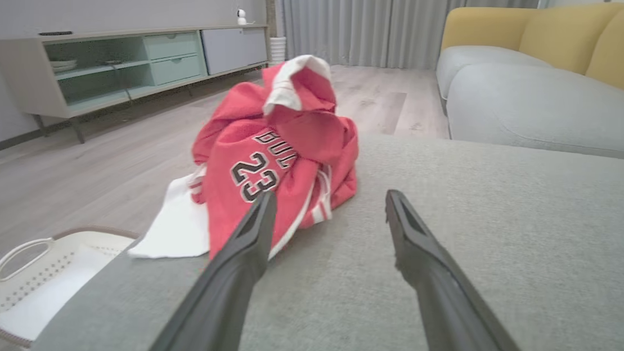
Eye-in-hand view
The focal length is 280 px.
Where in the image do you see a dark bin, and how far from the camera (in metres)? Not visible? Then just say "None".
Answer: None
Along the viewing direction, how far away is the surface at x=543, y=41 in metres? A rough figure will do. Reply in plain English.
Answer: Its depth is about 1.7m.
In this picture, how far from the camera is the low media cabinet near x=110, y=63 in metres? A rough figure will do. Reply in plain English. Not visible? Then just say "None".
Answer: 1.5m from the camera.
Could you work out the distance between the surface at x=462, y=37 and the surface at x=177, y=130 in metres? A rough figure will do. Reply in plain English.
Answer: They're about 2.5m apart.
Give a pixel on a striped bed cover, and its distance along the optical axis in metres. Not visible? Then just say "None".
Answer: None
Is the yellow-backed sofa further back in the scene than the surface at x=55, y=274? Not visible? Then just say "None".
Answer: Yes.
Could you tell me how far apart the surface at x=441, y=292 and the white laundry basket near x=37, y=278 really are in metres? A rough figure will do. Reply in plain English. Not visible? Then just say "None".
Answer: I get 0.8m.
